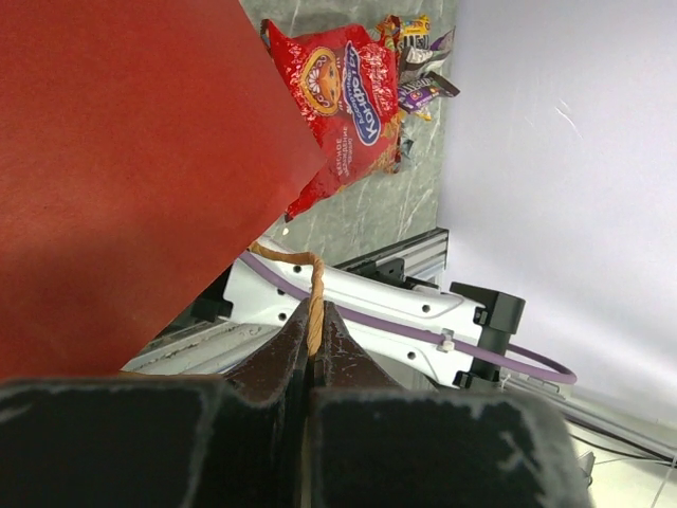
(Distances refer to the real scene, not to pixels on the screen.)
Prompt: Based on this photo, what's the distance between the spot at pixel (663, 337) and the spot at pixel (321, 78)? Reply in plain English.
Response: Measured point to point, the spot at pixel (663, 337) and the spot at pixel (321, 78) are 70.9 cm apart.

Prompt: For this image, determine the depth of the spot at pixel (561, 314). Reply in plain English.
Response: From where the picture was taken, the spot at pixel (561, 314) is about 80.2 cm away.

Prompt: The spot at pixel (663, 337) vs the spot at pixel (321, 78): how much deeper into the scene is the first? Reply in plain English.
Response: The spot at pixel (663, 337) sits deeper in the scene than the spot at pixel (321, 78), by 25.6 cm.

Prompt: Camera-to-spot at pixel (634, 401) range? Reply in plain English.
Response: In this image, the depth of the spot at pixel (634, 401) is roughly 75.6 cm.

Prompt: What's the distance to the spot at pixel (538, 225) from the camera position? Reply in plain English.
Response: Along the camera's viewing axis, the spot at pixel (538, 225) is 78.7 cm out.

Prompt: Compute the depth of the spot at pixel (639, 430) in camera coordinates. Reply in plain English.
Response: The camera depth at the spot at pixel (639, 430) is 74.6 cm.

